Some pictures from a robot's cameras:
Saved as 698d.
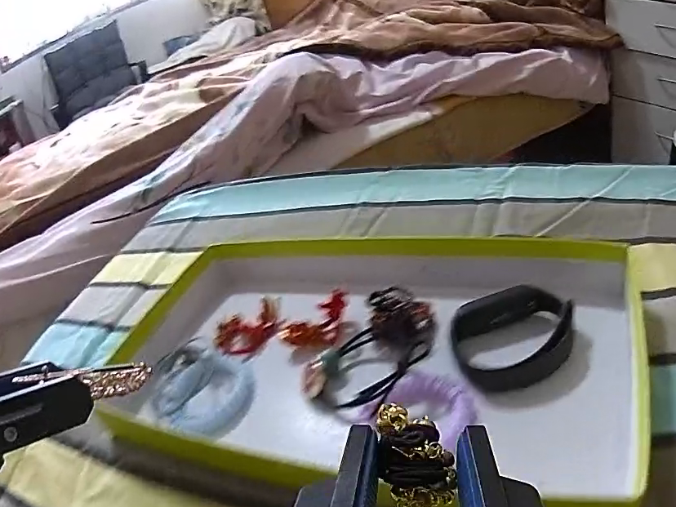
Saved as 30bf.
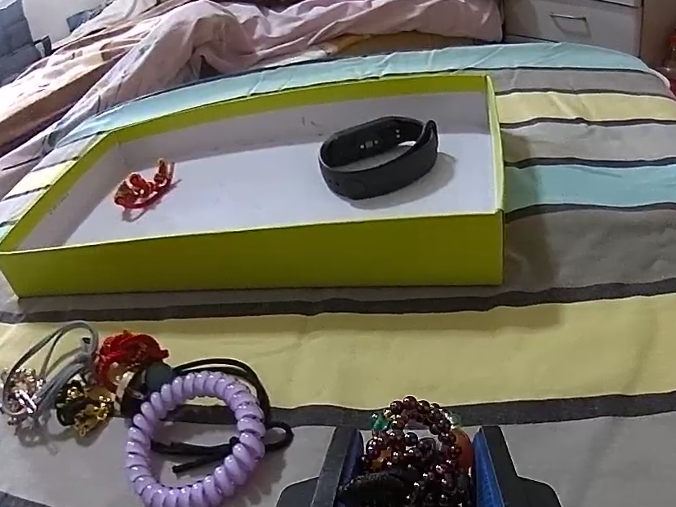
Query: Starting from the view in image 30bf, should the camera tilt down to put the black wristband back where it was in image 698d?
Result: no
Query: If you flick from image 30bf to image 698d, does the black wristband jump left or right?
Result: right
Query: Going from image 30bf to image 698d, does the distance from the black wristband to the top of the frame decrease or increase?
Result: increase
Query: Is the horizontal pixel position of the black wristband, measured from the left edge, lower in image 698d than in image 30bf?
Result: no
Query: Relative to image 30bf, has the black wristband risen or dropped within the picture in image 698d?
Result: dropped
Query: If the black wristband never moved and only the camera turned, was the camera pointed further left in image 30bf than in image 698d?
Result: no
